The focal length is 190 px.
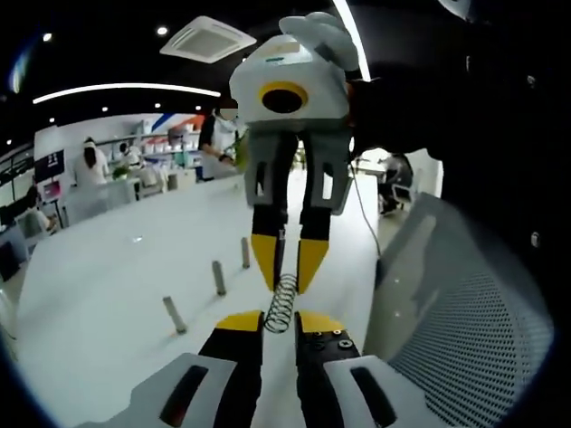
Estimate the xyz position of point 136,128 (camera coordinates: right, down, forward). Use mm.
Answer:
(-3650, -2153, 3305)

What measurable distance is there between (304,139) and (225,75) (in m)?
4.370

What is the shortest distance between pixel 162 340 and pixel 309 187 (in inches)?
9.77

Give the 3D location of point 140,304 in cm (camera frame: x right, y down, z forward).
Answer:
(-23.0, 14.1, 21.4)

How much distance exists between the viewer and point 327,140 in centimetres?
13.5

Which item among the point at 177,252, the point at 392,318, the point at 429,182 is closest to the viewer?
the point at 392,318

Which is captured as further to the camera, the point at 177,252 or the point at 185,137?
the point at 185,137

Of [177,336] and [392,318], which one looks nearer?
[177,336]

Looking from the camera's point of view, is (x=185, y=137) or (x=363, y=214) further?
(x=185, y=137)

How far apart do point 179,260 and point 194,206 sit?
0.447 meters

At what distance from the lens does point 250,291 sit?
278 mm

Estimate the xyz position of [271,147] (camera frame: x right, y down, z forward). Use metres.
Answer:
(-0.011, -0.052, 0.143)

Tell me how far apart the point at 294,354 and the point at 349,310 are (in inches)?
4.14

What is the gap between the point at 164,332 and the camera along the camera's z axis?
177 mm

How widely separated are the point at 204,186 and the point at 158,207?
1.661 ft

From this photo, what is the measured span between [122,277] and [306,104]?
424 millimetres

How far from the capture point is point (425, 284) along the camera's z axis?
0.641 feet

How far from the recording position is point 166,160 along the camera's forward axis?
3.735 m

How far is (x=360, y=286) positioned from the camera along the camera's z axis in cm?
28.7

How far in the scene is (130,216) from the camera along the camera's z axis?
63.7cm

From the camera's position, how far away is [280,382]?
0.448 ft

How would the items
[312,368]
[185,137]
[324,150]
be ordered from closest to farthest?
[312,368]
[324,150]
[185,137]

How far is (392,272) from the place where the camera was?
30.1cm
